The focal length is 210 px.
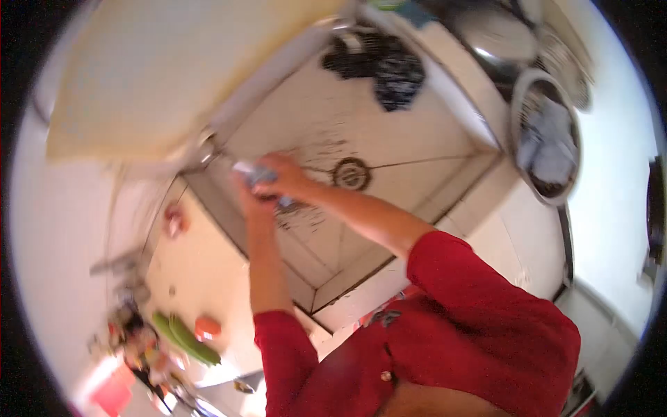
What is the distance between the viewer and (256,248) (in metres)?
0.38

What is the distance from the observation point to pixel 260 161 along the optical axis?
0.43 meters

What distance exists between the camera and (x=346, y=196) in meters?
0.36

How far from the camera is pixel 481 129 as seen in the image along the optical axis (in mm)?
422

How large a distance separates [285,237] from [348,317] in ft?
1.00

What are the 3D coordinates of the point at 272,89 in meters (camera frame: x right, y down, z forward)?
(-0.191, -0.345, 0.516)

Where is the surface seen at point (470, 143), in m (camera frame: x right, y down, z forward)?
(0.379, -0.196, 0.510)

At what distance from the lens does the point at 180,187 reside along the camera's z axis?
471 millimetres

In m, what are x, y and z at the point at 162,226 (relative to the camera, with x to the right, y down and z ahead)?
(-0.549, 0.048, 0.488)

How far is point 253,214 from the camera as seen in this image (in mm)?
410

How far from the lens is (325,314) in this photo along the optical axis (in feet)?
1.80

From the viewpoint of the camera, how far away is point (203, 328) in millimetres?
566

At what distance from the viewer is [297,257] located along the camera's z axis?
0.64 m
